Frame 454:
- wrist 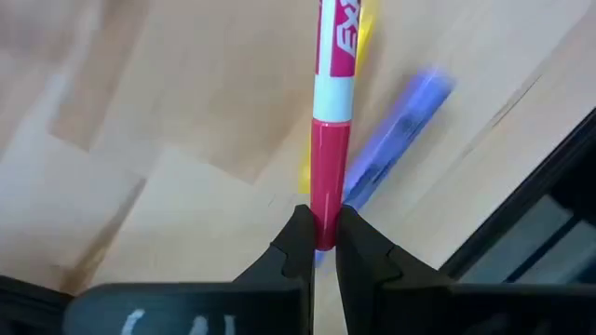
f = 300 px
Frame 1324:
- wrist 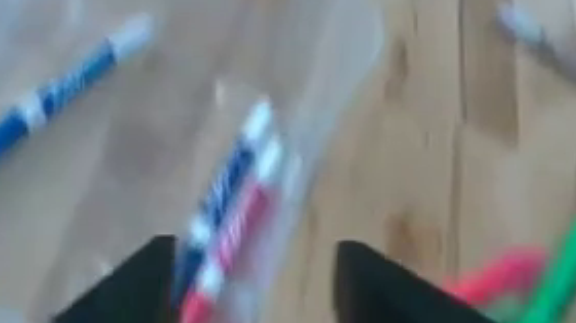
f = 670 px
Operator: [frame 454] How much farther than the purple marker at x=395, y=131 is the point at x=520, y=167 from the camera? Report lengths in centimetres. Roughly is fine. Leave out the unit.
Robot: 4
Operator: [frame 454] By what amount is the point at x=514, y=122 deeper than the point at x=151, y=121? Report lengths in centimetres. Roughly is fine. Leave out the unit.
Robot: 3
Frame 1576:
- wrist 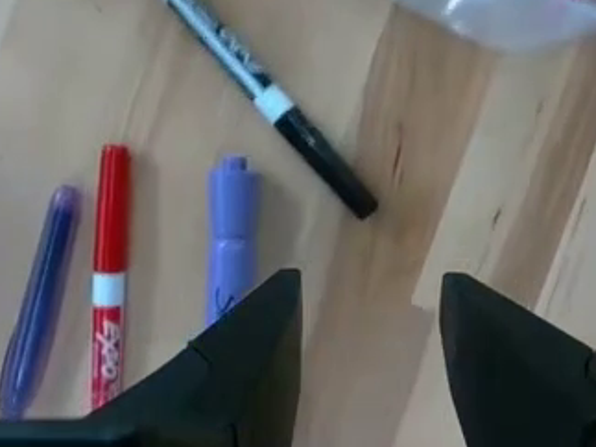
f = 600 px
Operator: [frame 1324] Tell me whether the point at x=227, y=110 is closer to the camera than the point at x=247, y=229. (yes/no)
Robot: no
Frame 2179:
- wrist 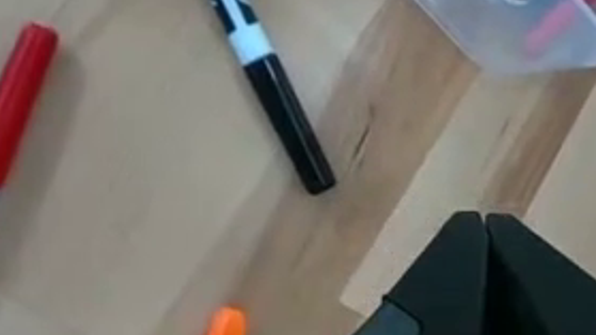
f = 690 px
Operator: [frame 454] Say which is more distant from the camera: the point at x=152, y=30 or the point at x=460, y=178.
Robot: point at x=460, y=178
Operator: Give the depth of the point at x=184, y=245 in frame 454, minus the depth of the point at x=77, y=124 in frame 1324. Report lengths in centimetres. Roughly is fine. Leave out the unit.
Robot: -13
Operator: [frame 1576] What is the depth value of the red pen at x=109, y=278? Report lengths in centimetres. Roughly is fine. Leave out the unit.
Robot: 22
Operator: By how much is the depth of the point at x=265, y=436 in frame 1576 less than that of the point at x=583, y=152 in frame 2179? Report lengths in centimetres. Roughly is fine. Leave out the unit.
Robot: 18
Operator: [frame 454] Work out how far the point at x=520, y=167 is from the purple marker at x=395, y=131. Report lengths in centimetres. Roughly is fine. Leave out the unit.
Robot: 10
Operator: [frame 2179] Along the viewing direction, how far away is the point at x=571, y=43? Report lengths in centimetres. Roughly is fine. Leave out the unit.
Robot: 19
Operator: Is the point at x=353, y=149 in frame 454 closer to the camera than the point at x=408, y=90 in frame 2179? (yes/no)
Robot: yes
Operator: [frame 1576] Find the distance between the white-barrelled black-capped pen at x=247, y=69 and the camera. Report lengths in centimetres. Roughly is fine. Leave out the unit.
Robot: 21
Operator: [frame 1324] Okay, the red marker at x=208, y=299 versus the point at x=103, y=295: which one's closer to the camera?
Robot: point at x=103, y=295
